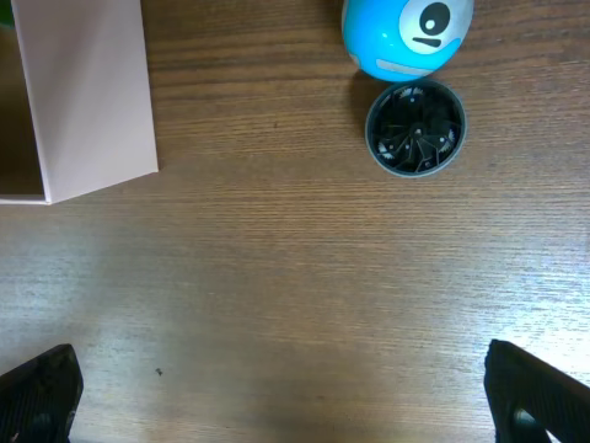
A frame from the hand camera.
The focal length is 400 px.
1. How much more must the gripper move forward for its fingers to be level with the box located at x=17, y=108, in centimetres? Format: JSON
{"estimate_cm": 22.8}
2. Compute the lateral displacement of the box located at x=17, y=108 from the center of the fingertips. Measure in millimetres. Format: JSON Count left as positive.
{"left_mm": 190}
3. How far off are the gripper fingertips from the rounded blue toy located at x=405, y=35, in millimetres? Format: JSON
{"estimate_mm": 152}
